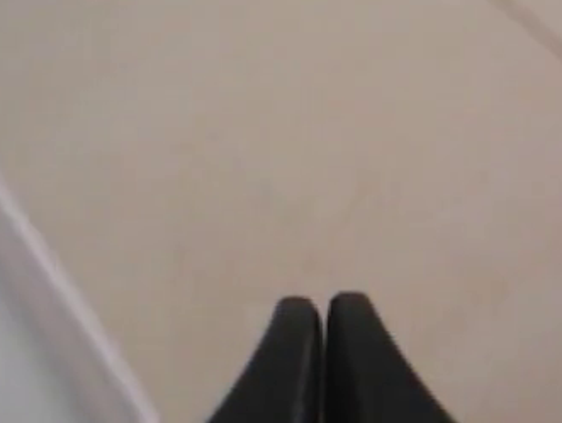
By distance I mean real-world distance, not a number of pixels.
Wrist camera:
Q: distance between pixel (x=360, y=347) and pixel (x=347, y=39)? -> 44.0 cm.
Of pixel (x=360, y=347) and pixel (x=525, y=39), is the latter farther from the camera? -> Yes.
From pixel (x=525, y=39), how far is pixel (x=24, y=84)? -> 31.1 cm.
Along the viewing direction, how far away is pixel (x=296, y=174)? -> 46.1 cm.
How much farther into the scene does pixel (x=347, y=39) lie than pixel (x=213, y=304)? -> 10.3 cm.
